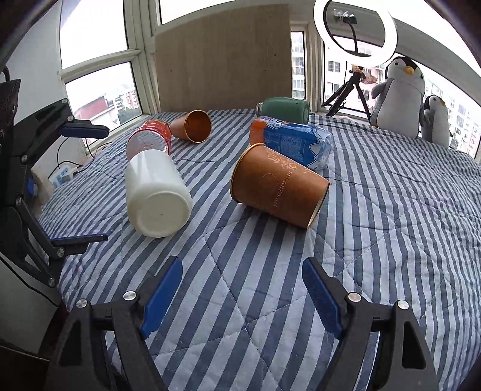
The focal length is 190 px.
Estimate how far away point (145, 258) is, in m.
0.174
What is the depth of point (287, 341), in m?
0.109
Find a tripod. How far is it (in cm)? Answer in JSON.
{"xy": [344, 90], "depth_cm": 39.5}
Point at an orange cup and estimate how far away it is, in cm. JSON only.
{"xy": [269, 182], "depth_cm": 16.6}
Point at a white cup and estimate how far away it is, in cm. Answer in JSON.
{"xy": [159, 200], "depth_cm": 16.2}
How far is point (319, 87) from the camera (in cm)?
48.8
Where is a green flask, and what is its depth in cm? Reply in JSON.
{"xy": [286, 109], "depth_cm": 37.1}
